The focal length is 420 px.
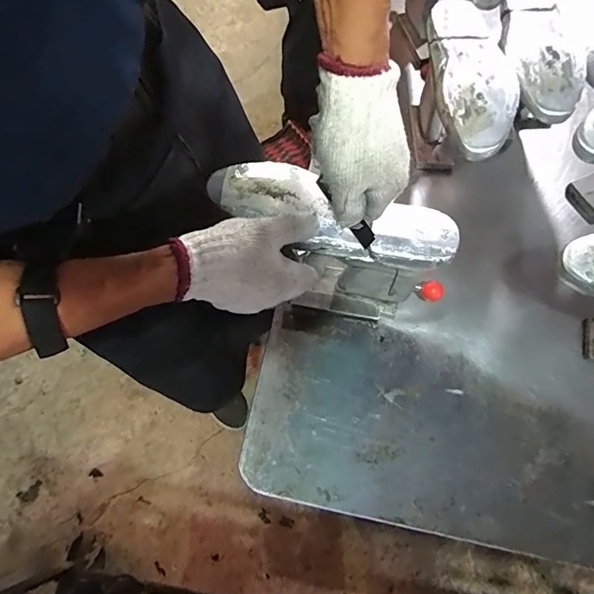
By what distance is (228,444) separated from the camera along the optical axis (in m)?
1.196

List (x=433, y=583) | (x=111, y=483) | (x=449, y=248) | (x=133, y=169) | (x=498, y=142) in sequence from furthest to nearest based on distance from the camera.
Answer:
(x=111, y=483) > (x=433, y=583) > (x=498, y=142) > (x=449, y=248) > (x=133, y=169)

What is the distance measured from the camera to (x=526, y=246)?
0.614m

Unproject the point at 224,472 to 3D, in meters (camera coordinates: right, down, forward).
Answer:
(-0.200, 0.488, 1.159)

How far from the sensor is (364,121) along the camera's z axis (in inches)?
11.74

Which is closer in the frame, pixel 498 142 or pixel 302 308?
pixel 498 142

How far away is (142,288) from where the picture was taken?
0.335 metres

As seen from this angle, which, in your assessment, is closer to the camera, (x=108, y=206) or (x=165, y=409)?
(x=108, y=206)

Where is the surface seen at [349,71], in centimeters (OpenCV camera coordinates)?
(3.6, -15.4, 28.4)

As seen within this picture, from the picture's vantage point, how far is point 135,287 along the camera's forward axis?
332 millimetres

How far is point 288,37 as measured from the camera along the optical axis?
4.005ft

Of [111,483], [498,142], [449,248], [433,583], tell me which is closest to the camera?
[449,248]

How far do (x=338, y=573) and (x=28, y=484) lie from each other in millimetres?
888

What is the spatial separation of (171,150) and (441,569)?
1.192 metres

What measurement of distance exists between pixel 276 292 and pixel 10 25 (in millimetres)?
259

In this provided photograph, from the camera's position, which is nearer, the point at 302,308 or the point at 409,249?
the point at 409,249

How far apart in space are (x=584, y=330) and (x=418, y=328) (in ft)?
0.716

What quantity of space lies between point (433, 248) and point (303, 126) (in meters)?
1.003

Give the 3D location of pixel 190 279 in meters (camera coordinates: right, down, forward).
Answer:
(-0.090, -0.015, 0.353)

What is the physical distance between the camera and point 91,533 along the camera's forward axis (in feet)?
3.478

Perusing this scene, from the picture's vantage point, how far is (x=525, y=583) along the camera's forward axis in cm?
107.0

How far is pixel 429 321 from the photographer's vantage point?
1.871 ft

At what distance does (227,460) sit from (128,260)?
0.972 metres
